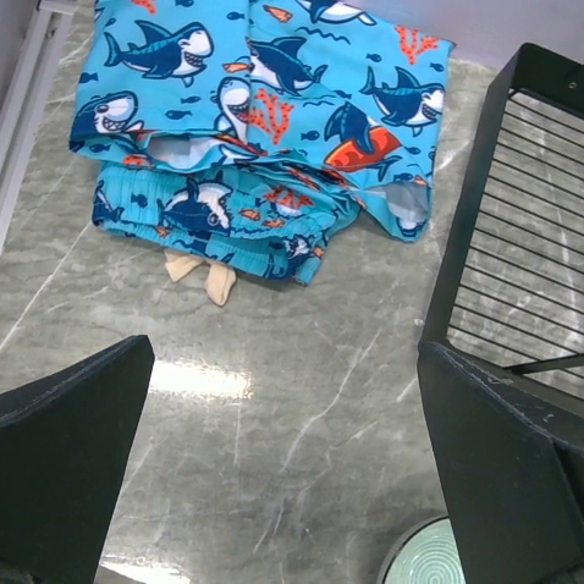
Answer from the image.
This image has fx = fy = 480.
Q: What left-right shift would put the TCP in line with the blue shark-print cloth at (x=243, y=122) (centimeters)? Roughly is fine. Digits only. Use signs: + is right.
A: -4
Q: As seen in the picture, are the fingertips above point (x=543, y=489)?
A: Yes.
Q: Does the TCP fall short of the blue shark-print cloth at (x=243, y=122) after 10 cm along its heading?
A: Yes.
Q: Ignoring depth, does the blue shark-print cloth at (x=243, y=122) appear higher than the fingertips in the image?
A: Yes.
